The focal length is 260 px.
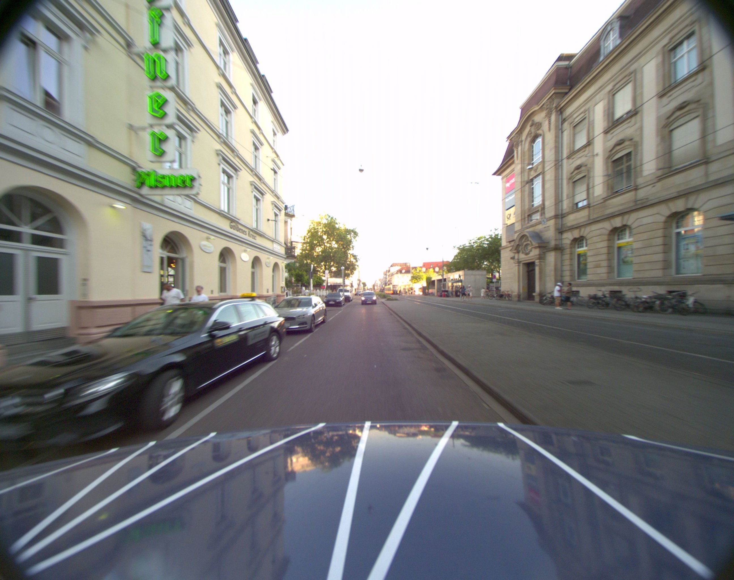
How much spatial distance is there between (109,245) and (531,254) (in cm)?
2922

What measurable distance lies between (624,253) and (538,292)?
7.04 meters

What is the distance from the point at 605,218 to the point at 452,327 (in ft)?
55.0

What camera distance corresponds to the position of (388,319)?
47.8 ft

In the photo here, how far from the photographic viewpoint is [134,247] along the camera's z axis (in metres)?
8.05

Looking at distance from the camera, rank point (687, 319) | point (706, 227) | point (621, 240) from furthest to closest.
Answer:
point (621, 240), point (706, 227), point (687, 319)

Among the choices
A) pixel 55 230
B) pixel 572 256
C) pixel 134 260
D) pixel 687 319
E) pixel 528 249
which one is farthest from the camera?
pixel 528 249

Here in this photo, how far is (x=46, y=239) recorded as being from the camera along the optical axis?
20.3ft

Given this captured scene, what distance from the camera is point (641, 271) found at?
52.1ft

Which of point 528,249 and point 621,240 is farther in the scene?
point 528,249

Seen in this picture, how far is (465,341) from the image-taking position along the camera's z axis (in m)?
7.36

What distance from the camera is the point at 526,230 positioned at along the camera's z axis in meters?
26.6

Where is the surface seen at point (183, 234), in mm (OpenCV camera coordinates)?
(-7336, -2303, 10239)

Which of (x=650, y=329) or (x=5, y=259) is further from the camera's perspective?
(x=650, y=329)

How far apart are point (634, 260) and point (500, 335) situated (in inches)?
608

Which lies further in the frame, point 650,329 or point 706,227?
point 706,227

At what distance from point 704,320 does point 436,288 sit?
173ft

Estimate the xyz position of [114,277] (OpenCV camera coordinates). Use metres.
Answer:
(-7.26, -0.45, 7.38)

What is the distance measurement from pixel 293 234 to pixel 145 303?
5644cm

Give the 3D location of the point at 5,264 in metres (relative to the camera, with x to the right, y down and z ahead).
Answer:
(-7.78, -0.60, 5.53)

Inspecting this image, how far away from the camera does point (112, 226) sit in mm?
7317

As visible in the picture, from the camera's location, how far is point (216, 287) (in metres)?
12.4

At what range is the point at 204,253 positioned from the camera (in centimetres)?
1153
